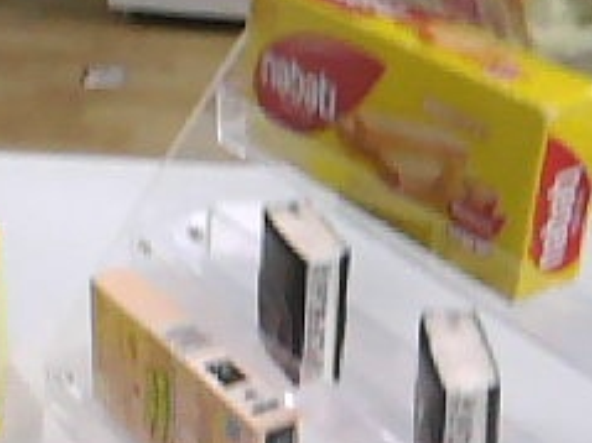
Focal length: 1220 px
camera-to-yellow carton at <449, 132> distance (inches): 19.6
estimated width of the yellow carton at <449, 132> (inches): 3.5
